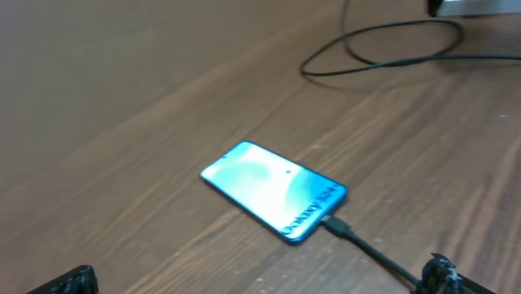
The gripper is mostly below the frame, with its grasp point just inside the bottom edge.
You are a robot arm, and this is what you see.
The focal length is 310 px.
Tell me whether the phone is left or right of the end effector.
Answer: right
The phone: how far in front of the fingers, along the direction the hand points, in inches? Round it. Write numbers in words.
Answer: eight inches
